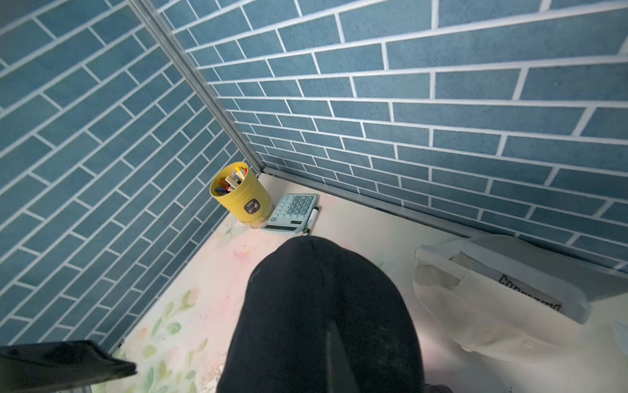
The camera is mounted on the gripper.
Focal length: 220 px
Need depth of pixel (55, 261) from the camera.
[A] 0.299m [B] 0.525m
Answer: B
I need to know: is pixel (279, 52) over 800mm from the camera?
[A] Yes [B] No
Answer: B
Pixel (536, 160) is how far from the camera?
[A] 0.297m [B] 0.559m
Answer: A
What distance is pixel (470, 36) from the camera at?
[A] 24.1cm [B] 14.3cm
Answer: A
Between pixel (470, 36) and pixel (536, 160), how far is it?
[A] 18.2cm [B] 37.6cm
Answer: A
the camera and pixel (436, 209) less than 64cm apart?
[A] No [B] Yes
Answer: B
